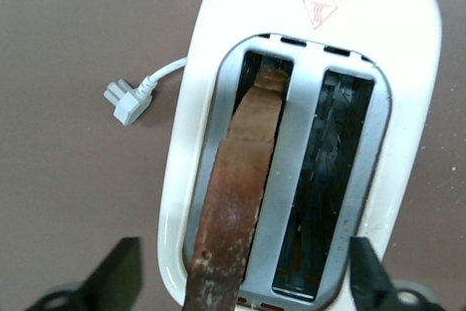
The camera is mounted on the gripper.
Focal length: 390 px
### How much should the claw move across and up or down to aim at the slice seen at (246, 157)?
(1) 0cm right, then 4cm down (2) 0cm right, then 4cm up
(2)

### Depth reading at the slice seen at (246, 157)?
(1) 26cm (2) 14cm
(2)

